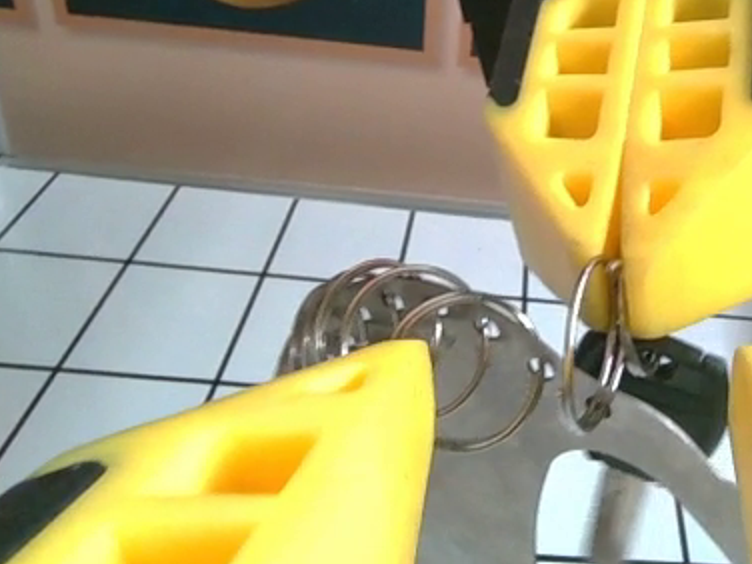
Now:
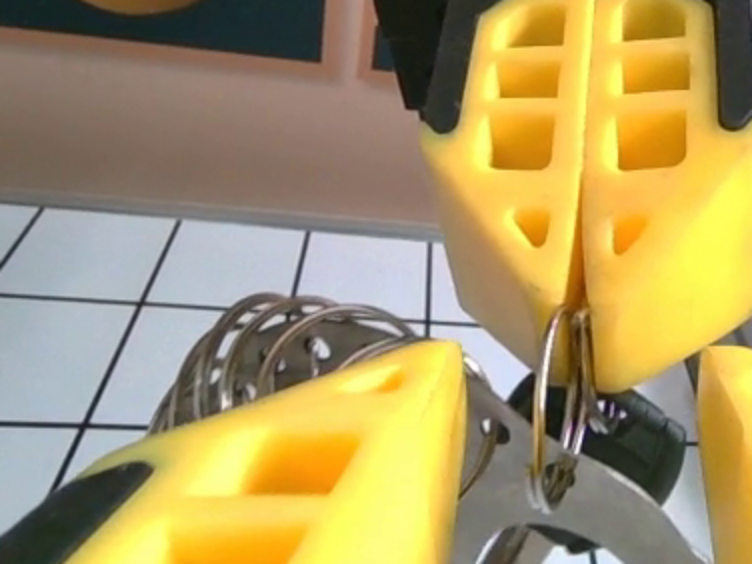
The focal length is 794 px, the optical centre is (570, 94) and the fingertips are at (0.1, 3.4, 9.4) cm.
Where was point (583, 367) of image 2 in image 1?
[620, 314]
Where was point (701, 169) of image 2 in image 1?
[732, 139]
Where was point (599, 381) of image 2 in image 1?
[632, 327]
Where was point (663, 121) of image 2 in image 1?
[702, 95]
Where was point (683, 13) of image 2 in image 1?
out of view
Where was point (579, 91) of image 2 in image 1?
[626, 68]
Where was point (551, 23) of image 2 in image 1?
[606, 6]
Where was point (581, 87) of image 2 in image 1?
[629, 64]
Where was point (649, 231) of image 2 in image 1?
[680, 194]
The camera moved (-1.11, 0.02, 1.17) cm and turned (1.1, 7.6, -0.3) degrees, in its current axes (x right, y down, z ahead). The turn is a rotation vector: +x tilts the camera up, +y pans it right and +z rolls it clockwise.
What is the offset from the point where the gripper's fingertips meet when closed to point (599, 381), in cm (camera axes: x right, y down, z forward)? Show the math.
Match in image 1: (632, 327)
Lens distortion: small
Corrected for the turn = (632, 327) rotated by (-1.1, -7.6, 0.3) degrees = (525, 343)
Shift in x = 525 - 599 = -74 px
Pixels from centre = 525 - 570 = -45 px
Depth = (focal length * move right - pixels from centre * move ahead) / shift = (794 * (-1.11) - (-45) * 1.17) / (-74) = (-881.34 - (-52.65)) / (-74) = -828.69 / (-74) = 11.2 cm
Right of the camera = (x - centre x) * depth / focal length = (599 - 570) * 11.2 / 794 = 0.4 cm
Down from the camera = (y - centre y) * depth / focal length = (381 - 94) * 11.2 / 794 = 4.0 cm
From the fingertips = (right, down, depth) - fingertips = (0.4, 4.0, 11.2) - (0.1, 3.4, 9.4) = (0.3, 0.6, 1.8) cm
Between the fingers? maybe
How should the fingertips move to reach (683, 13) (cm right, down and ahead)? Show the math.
Match in image 1: out of view, so can't triangulate
Depth by eye: about 12.9 cm
Right of the camera = (x - centre x) * depth / focal length = (683 - 570) * 12.9 / 794 = 1.8 cm
Down from the camera = (y - centre y) * depth / focal length = (13 - 94) * 12.9 / 794 = -1.3 cm
From the fingertips = (right, down, depth) - fingertips = (1.8, -1.3, 12.9) - (0.1, 3.4, 9.4) = (1.7, -4.7, 3.5) cm
Between the fingers? no
